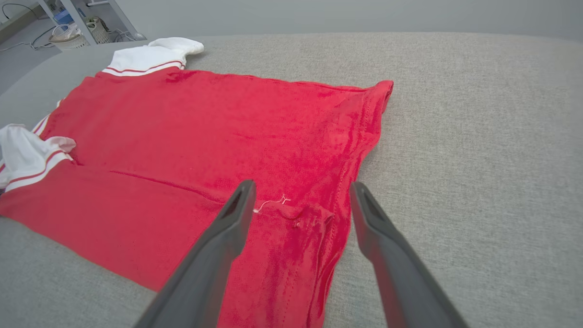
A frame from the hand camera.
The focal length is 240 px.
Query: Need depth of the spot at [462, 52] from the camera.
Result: 27.2 centimeters
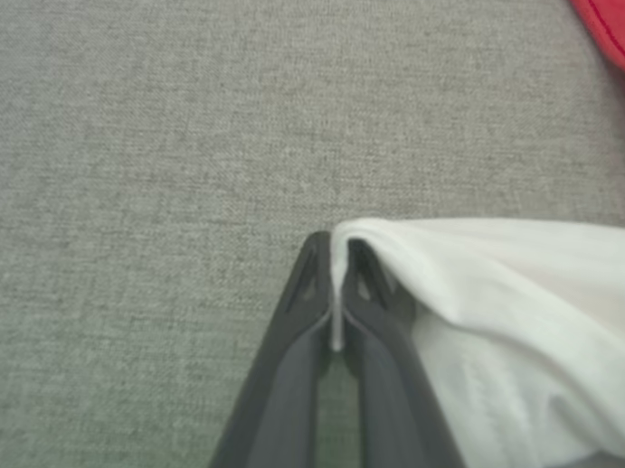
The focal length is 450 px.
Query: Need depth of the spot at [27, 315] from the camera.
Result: 10.0 centimeters
